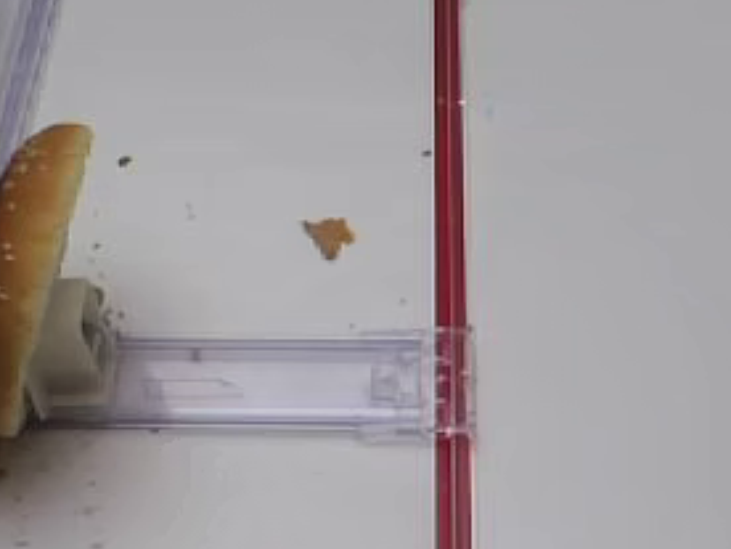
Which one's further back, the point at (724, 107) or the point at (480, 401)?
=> The point at (724, 107)
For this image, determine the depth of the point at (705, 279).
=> 17 inches
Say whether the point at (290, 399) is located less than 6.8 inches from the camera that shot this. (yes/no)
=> No
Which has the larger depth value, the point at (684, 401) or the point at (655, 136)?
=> The point at (655, 136)
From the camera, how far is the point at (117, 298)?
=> 17 inches
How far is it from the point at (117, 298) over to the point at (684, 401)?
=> 7 inches
